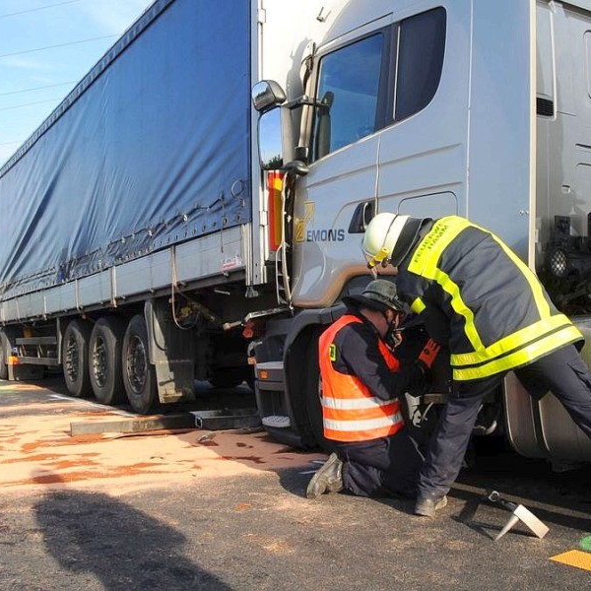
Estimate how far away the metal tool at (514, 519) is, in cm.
323.6
